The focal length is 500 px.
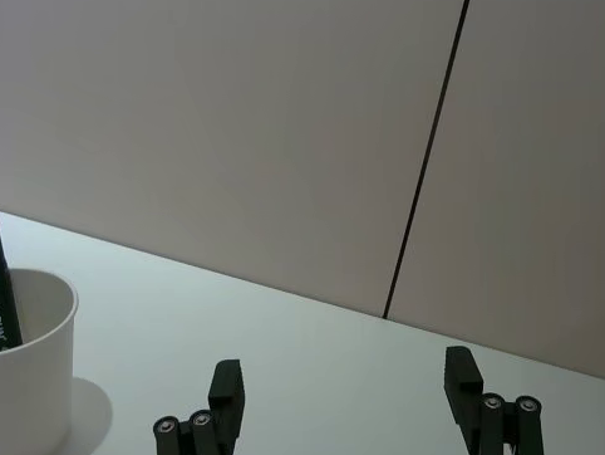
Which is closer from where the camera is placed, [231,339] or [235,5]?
[235,5]

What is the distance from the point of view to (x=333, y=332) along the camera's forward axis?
0.50 m

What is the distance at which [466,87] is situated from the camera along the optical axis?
40.7cm

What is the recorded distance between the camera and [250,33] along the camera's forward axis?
17.39 inches

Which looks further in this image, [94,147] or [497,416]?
[94,147]

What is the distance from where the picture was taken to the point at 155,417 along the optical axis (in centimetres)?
39.1

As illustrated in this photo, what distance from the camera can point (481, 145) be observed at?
0.42 metres

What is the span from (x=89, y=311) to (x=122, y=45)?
25.7cm

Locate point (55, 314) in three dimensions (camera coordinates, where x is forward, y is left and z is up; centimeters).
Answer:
(34.6, 16.8, -5.9)

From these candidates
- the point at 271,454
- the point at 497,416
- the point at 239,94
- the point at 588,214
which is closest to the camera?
the point at 497,416

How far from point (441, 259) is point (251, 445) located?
244 mm

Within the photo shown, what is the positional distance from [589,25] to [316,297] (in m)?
0.36

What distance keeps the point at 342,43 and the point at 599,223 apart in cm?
27.5

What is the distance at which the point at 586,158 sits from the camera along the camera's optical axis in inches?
15.73

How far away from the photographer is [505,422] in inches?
5.72

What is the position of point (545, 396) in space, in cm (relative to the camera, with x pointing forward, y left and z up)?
(45.7, -23.2, -16.1)

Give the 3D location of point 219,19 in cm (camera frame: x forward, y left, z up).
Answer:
(44.4, 7.4, 18.6)

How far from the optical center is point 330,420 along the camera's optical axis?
1.338 ft

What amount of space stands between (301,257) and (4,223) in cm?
35.4

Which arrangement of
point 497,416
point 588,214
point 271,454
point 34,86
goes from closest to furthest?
point 497,416
point 271,454
point 588,214
point 34,86

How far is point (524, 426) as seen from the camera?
14.1cm

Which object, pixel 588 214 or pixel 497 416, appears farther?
pixel 588 214

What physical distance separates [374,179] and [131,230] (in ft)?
0.95
